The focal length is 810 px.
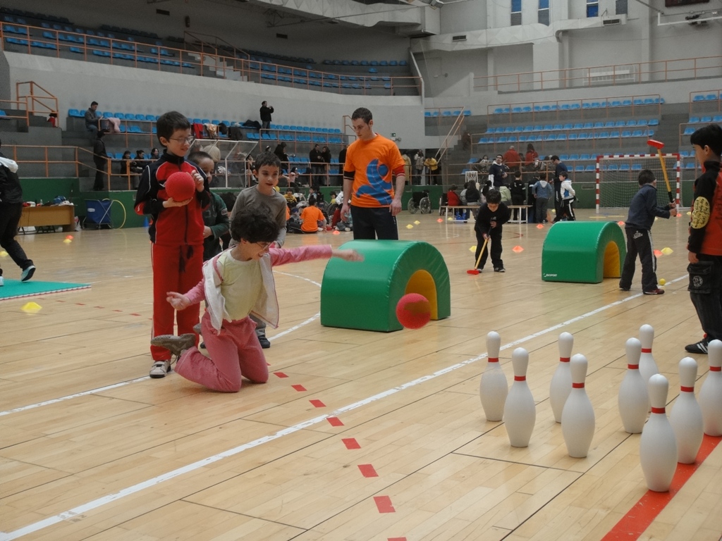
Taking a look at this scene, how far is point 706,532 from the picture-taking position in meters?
3.07

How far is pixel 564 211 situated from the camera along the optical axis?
22.2 m

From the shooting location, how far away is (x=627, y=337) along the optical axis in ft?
22.5

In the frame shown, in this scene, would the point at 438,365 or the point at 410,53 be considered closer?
the point at 438,365

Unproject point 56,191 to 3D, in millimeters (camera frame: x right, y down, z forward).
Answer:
(-8414, -2194, 22266)

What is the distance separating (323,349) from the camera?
6691mm

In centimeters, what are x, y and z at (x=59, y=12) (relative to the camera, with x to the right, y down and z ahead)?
(-1054, -903, 2814)

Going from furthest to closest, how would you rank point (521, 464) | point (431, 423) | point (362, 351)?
point (362, 351)
point (431, 423)
point (521, 464)

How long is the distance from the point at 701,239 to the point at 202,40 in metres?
30.3

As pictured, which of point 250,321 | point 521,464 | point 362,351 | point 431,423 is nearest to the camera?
point 521,464

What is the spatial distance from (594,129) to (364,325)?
87.3ft

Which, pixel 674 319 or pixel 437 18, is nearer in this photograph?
pixel 674 319

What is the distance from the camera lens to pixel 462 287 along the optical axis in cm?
1047

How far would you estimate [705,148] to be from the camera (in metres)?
5.77

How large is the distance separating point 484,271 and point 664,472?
8.87 metres

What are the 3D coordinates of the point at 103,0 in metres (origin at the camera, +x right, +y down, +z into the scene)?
(-9.39, -9.88, 29.41)

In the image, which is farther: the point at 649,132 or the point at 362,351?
the point at 649,132

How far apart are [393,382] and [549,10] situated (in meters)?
32.4

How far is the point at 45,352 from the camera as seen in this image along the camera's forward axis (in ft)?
21.9

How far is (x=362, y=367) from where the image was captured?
19.7ft

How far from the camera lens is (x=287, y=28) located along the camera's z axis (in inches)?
1447

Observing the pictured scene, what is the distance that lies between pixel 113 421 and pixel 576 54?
33721mm

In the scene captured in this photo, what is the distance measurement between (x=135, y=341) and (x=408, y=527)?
14.8ft
